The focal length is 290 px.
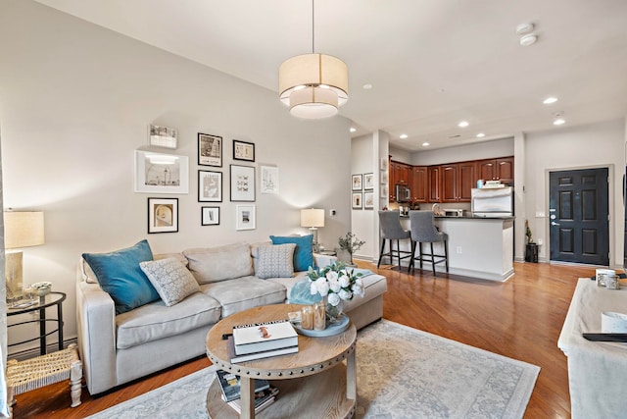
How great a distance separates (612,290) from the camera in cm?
150

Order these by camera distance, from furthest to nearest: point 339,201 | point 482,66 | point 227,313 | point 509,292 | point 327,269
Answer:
1. point 339,201
2. point 509,292
3. point 482,66
4. point 227,313
5. point 327,269

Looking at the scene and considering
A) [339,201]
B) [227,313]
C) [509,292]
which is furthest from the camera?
[339,201]

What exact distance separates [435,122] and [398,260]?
280 centimetres

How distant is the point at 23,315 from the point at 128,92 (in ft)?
6.91

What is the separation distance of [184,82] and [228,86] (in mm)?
550

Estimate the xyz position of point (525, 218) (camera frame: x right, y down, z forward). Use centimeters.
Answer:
(468, 19, 640)

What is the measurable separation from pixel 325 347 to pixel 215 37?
2914 millimetres

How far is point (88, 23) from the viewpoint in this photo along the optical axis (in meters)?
2.61

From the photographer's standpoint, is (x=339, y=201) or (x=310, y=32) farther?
(x=339, y=201)

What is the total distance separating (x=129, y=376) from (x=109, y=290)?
607 mm

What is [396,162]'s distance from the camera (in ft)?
24.2

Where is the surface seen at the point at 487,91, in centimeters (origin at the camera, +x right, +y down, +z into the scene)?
(245, -166, 409)

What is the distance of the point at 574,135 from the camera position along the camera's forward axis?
5.84m

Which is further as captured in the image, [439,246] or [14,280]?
[439,246]

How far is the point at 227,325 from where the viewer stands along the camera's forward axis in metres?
1.81

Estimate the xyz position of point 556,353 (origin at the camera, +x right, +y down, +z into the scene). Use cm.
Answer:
(200, 118, 238)

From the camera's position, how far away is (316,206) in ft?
15.4

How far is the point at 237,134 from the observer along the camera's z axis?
3670mm

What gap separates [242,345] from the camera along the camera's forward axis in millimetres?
1423

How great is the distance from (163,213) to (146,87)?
1.28 metres

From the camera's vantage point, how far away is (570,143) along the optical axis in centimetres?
589

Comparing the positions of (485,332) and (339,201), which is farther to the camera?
(339,201)
